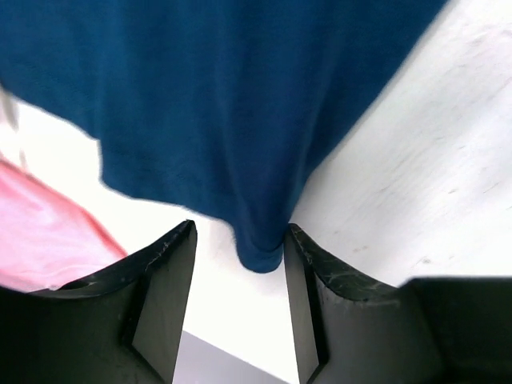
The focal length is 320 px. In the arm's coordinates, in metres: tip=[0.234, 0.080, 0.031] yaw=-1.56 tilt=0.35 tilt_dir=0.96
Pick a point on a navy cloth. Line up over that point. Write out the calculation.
Navy cloth: at (214, 102)
Where the gripper would land: (247, 211)
Offset right in the picture ≈ -0.016 m
Offset up in the picture ≈ 0.053 m
Picture right, in the arm's axes = (cos(yaw), sin(yaw)) = (cos(-1.56), sin(-1.56)) = (0.011, -1.000)
Picture up, in the arm's axes = (-sin(yaw), cos(yaw)) = (1.000, 0.011)
Move = offset right · picture right + offset up · picture up = -0.016 · (0.011, -1.000) + 0.053 · (1.000, 0.011) = (0.053, 0.017) m
New position = tip + move = (0.234, 0.080) + (0.053, 0.017) = (0.287, 0.097) m
Distance to move = √(0.053² + 0.017²) = 0.056 m
Already lined up (within 0.02 m)? 0.056 ≥ 0.02, so no
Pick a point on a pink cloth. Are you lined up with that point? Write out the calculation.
Pink cloth: at (54, 244)
Where the gripper would land: (247, 211)
Offset right in the picture ≈ -0.165 m
Offset up in the picture ≈ -0.080 m
Picture right, in the arm's axes = (cos(yaw), sin(yaw)) = (cos(-1.56), sin(-1.56)) = (0.011, -1.000)
Picture up, in the arm's axes = (-sin(yaw), cos(yaw)) = (1.000, 0.011)
Move = offset right · picture right + offset up · picture up = -0.165 · (0.011, -1.000) + (-0.080) · (1.000, 0.011) = (-0.082, 0.164) m
New position = tip + move = (0.234, 0.080) + (-0.082, 0.164) = (0.152, 0.244) m
Distance to move = √((-0.082)² + 0.164²) = 0.183 m
Lined up (within 0.02 m)? 0.183 ≥ 0.02, so no
